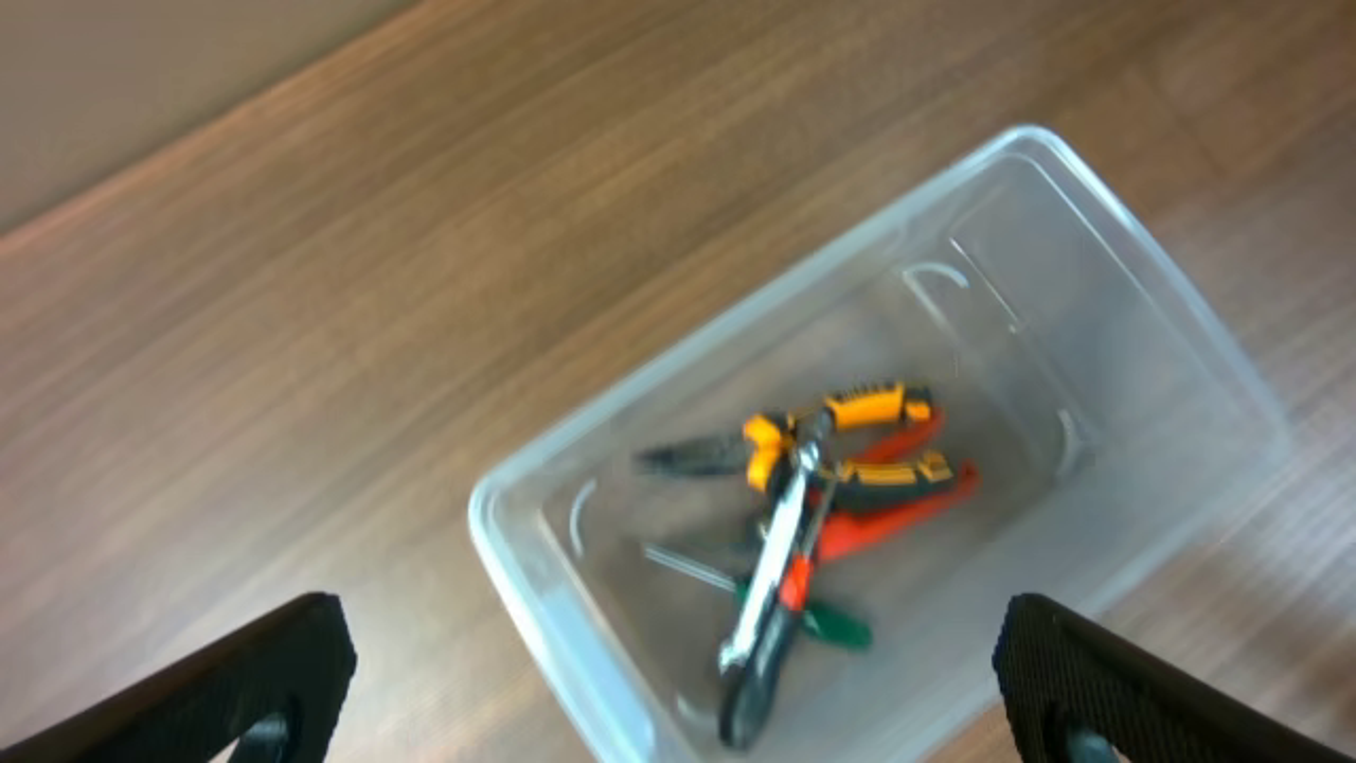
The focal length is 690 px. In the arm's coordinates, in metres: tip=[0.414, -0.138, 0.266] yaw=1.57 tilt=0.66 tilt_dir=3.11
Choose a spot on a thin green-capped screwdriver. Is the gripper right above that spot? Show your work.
Thin green-capped screwdriver: at (831, 626)
Spot straight below the gripper: (666, 552)
Error right in the picture ≈ 0.084 m
Error up in the picture ≈ -0.036 m
Picture right, in the arm's axes = (cos(yaw), sin(yaw)) = (cos(1.57), sin(1.57)) = (0.001, 1.000)
Picture up, in the arm's axes = (-sin(yaw), cos(yaw)) = (-1.000, 0.001)
Move = error right · picture right + error up · picture up = 0.084 · (0.001, 1.000) + (-0.036) · (-1.000, 0.001) = (0.036, 0.084) m
Target = tip + move = (0.414, -0.138) + (0.036, 0.084) = (0.450, -0.054) m
Distance to move = √(0.036² + 0.084²) = 0.091 m
Lined up (within 0.02 m)? 0.091 ≥ 0.02, so no
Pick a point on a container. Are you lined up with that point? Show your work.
Container: at (1001, 293)
Spot straight below the gripper: (666, 552)
Error right in the picture ≈ 0.193 m
Error up in the picture ≈ 0.148 m
Picture right, in the arm's axes = (cos(yaw), sin(yaw)) = (cos(1.57), sin(1.57)) = (0.001, 1.000)
Picture up, in the arm's axes = (-sin(yaw), cos(yaw)) = (-1.000, 0.001)
Move = error right · picture right + error up · picture up = 0.193 · (0.001, 1.000) + 0.148 · (-1.000, 0.001) = (-0.148, 0.193) m
Target = tip + move = (0.414, -0.138) + (-0.148, 0.193) = (0.266, 0.055) m
Distance to move = √((-0.148)² + 0.193²) = 0.243 m
Lined up (within 0.02 m)? 0.243 ≥ 0.02, so no
